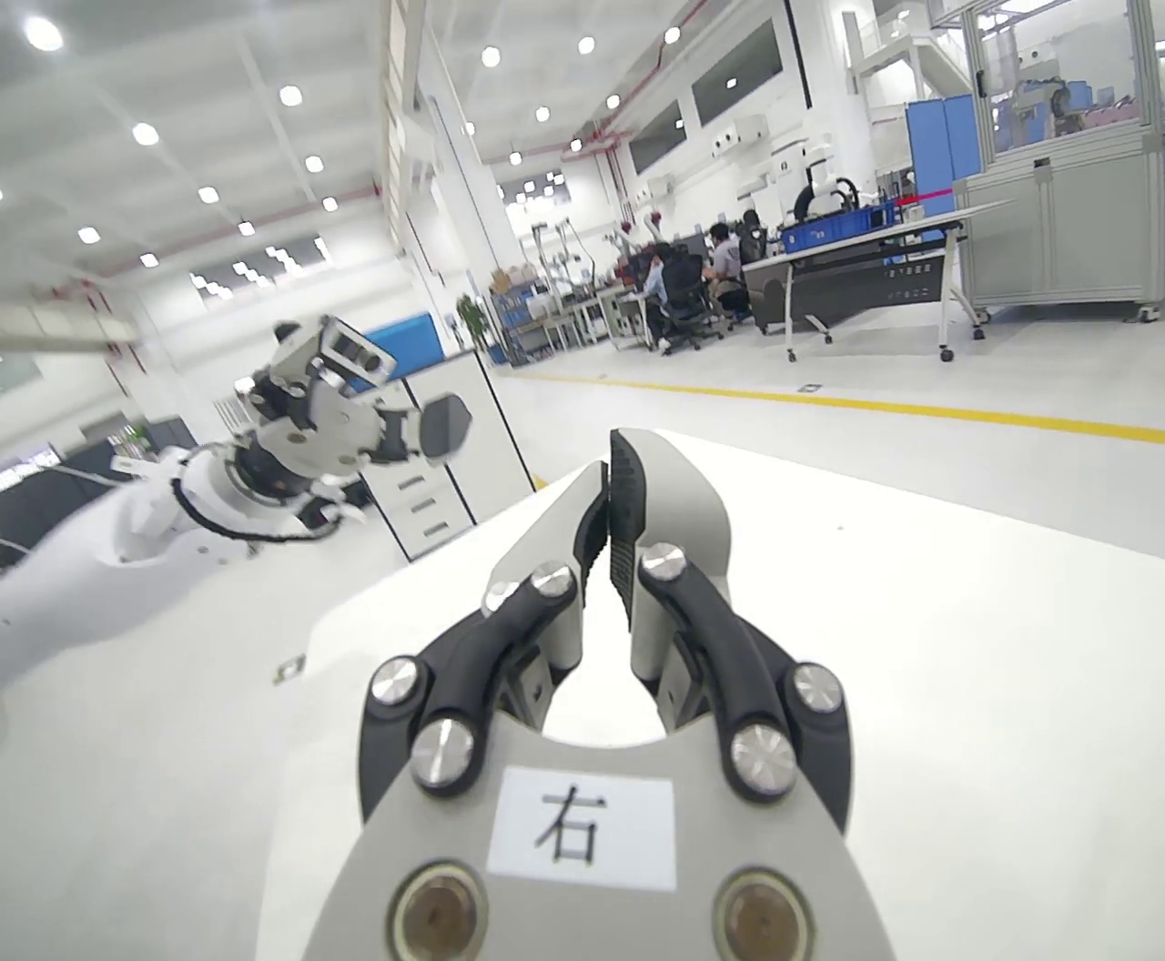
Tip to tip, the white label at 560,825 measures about 24mm.
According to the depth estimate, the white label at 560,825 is 55mm from the camera.
